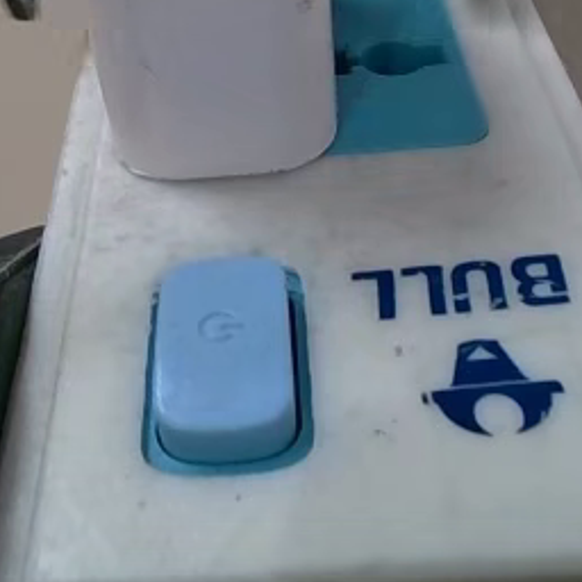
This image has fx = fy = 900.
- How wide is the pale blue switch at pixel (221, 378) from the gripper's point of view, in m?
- 0.011 m
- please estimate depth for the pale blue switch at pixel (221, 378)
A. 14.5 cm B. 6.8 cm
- B.
